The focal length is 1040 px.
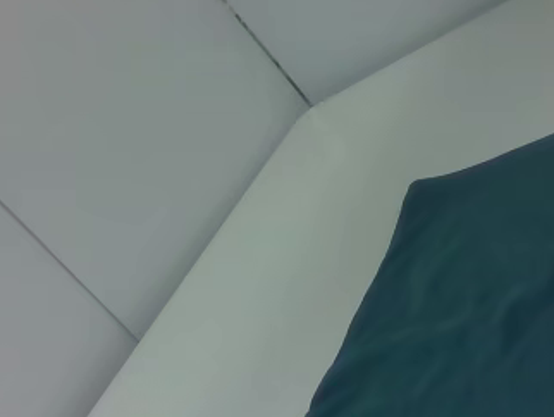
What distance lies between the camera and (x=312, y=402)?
2.193 feet

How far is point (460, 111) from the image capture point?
2.922 ft

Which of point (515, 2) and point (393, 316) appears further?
point (515, 2)

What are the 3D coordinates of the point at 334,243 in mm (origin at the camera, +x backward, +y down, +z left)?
(-860, 29, -48)

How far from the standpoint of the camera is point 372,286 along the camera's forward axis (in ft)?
2.41

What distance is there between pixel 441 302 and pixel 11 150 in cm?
51.0

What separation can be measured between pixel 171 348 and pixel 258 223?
0.17 m

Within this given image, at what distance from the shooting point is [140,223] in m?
1.08

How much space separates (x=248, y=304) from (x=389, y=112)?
0.832 ft

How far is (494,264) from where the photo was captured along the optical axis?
25.20 inches

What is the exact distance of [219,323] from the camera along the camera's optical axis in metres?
0.91

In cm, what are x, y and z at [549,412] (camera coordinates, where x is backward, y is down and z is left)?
(-49.5, 9.6, -12.9)

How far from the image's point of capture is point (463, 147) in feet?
2.71

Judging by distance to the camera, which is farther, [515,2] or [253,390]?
[515,2]

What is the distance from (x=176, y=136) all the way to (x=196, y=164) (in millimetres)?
38

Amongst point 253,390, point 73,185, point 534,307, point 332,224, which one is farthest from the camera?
point 73,185

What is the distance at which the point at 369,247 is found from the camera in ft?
2.65

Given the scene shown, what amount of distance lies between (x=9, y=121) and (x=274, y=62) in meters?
0.35

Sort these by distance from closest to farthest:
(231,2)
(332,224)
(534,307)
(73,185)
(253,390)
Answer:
(534,307) < (253,390) < (332,224) < (73,185) < (231,2)

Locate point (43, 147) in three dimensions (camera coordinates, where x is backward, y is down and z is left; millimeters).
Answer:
(-1020, -60, 229)

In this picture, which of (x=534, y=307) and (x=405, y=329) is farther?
(x=405, y=329)

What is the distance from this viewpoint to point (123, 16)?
110.7 centimetres

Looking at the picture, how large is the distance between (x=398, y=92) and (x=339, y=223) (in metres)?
0.22
